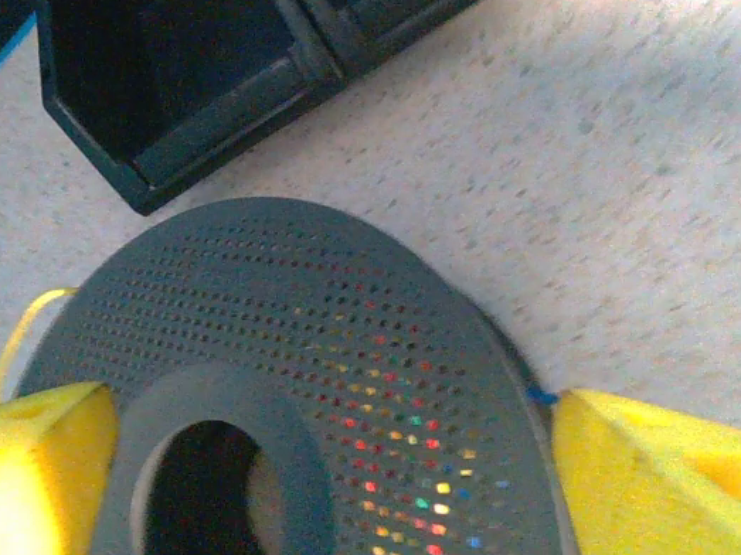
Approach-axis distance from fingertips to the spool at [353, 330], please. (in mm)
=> Approx. 56 mm.
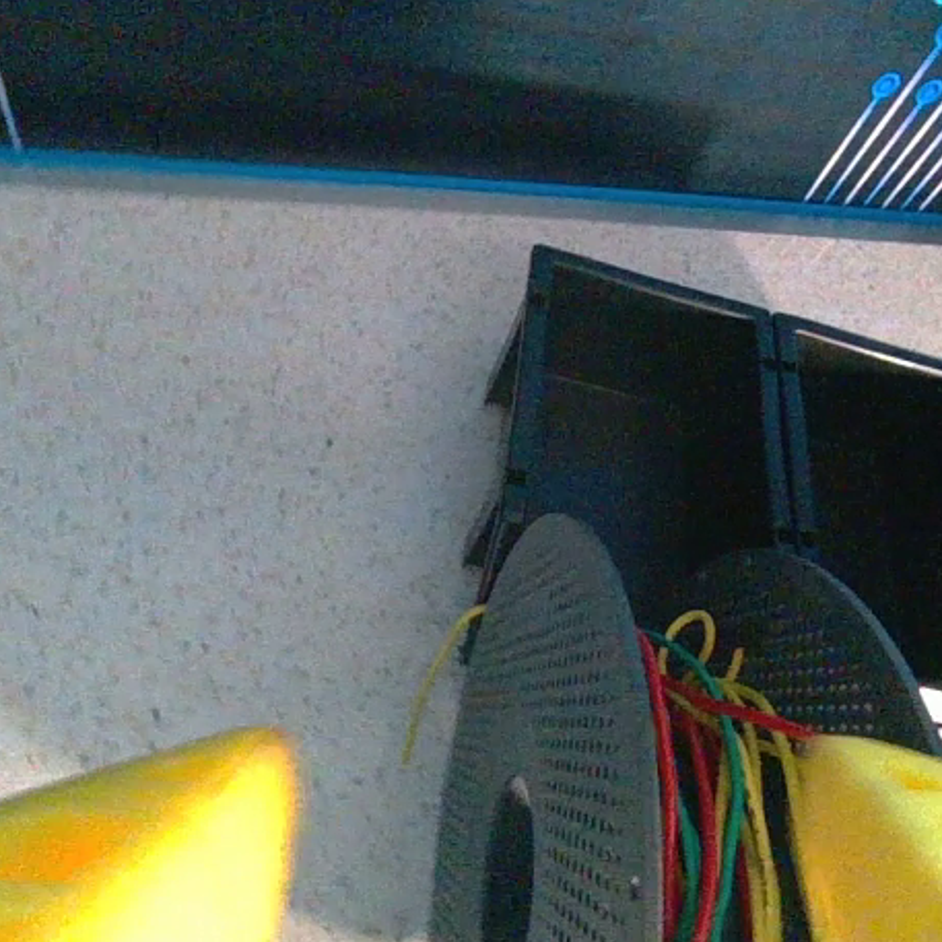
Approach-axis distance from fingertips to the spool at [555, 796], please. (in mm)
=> Approx. 65 mm.
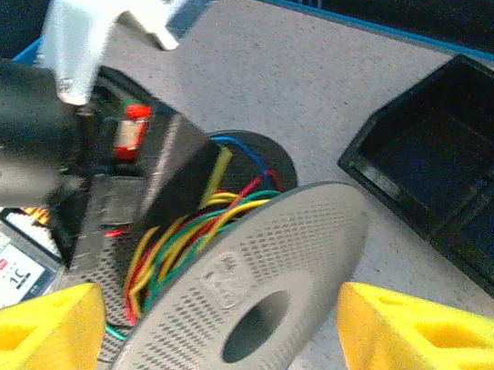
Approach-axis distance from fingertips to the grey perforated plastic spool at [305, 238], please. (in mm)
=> Approx. 82 mm.
